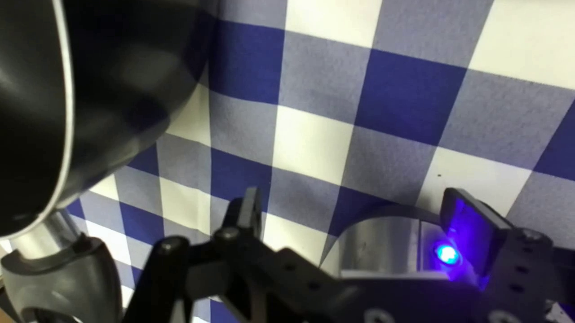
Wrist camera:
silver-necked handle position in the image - column 60, row 273
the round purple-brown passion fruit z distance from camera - not visible
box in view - false
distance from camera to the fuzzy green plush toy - can't see any fuzzy green plush toy
